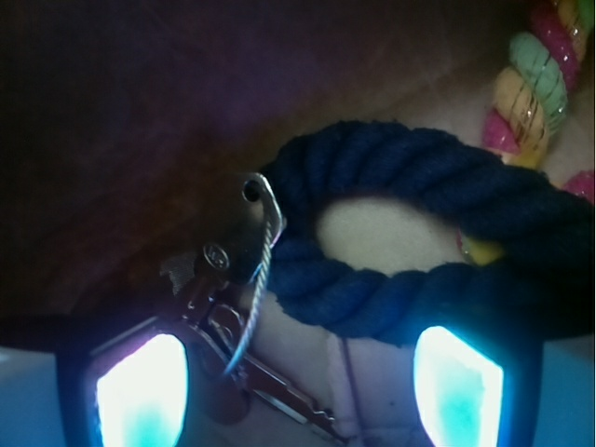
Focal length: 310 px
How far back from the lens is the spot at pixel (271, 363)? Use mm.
86
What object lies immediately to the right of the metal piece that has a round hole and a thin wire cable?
A dark blue loop
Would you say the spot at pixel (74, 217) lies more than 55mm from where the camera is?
yes
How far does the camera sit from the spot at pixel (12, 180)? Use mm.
62
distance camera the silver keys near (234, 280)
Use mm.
80
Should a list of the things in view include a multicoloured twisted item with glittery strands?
Yes
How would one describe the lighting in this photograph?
The scene is dim overall, with overexposed bright areas on the gripper fingers along the bottom.
